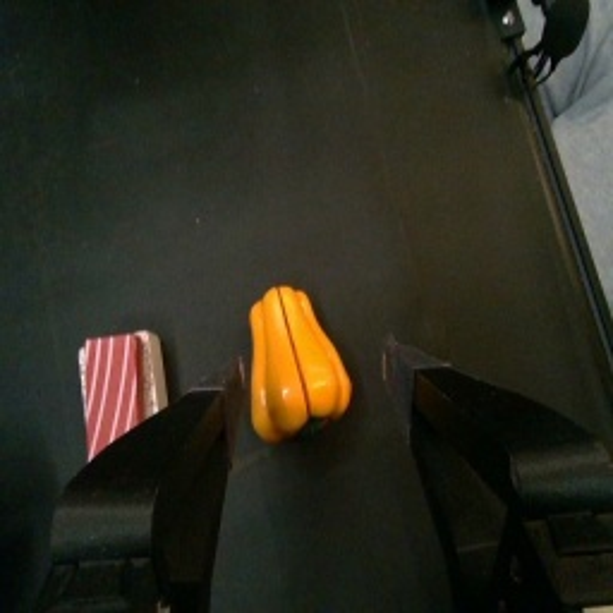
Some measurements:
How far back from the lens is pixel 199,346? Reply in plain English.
I'd estimate 20.9 cm.
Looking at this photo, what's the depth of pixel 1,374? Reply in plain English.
The depth is 20.3 cm.
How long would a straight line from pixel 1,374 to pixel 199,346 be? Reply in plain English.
Roughly 10.8 cm in a straight line.
